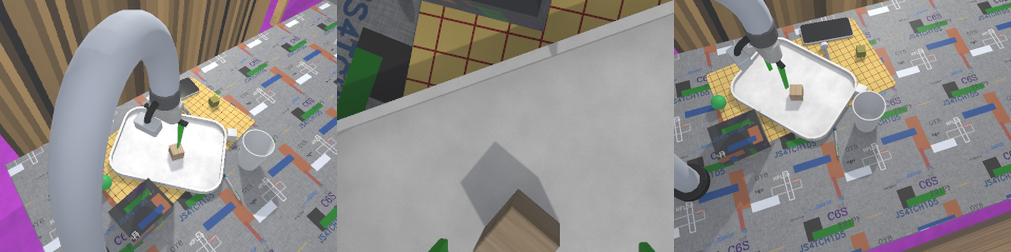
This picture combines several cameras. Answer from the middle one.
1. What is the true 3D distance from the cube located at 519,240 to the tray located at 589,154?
65 mm
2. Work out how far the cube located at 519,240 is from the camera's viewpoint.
200 mm
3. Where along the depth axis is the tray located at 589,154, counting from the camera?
222 mm
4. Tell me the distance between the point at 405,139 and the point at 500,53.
80 mm
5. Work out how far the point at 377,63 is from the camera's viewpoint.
240 mm
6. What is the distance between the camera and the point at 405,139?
238 mm
